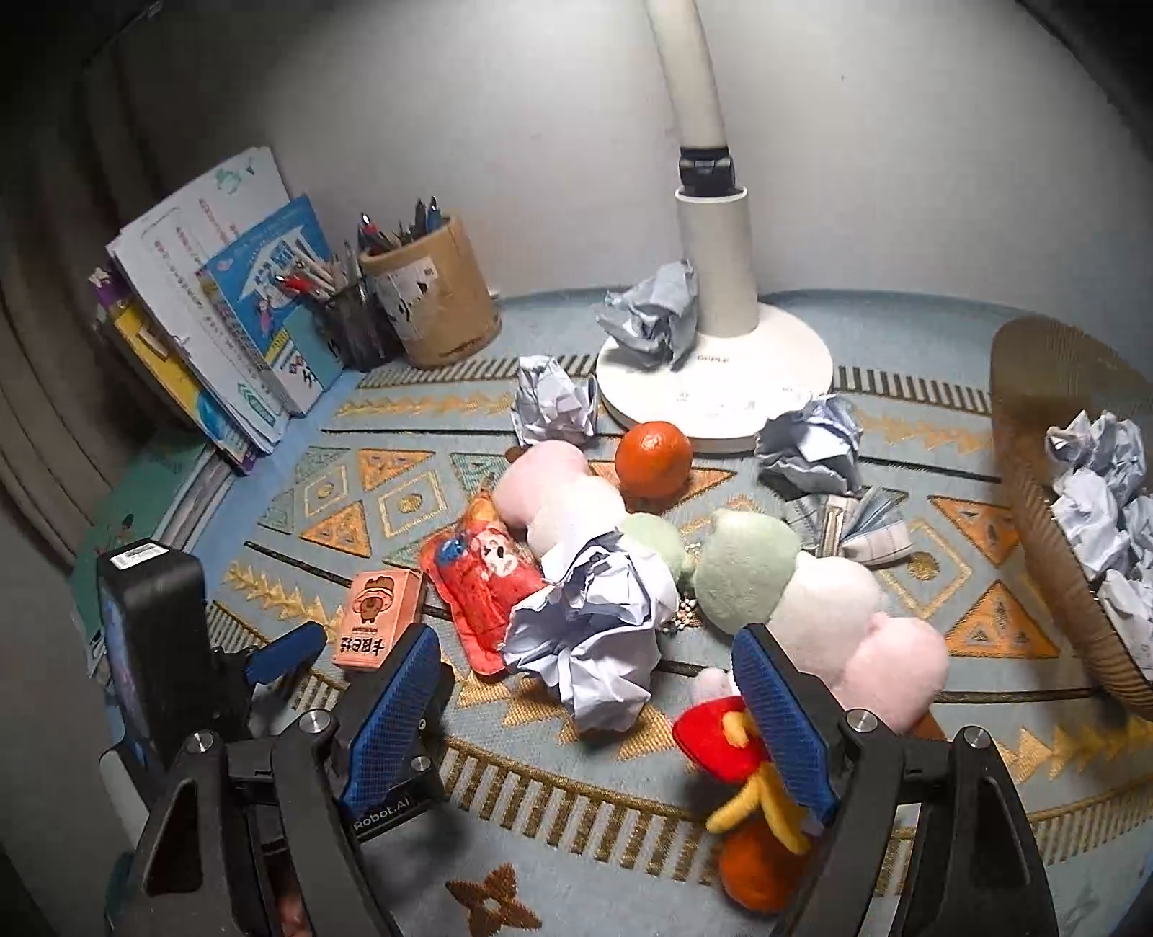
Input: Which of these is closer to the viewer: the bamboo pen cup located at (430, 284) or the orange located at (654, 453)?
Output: The orange
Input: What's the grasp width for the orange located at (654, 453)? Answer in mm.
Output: 38 mm
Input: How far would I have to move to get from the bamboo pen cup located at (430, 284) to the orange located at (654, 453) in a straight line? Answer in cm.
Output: 24.6 cm
